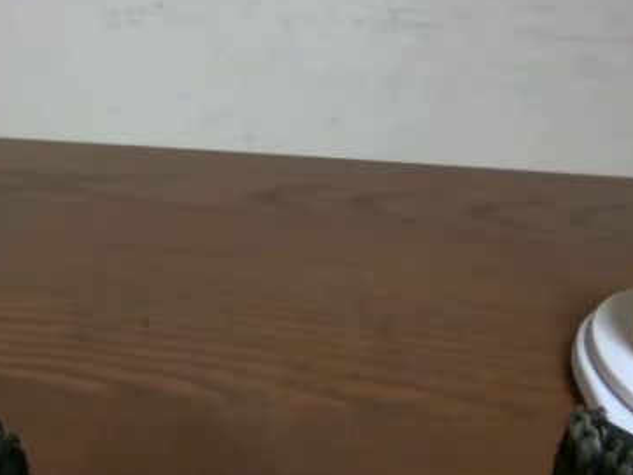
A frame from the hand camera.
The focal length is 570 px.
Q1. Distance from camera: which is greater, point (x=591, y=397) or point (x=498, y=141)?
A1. point (x=498, y=141)

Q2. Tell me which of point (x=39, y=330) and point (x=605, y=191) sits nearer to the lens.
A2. point (x=39, y=330)

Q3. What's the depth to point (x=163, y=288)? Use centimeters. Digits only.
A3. 39.5

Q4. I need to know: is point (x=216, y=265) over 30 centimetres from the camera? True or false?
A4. True.

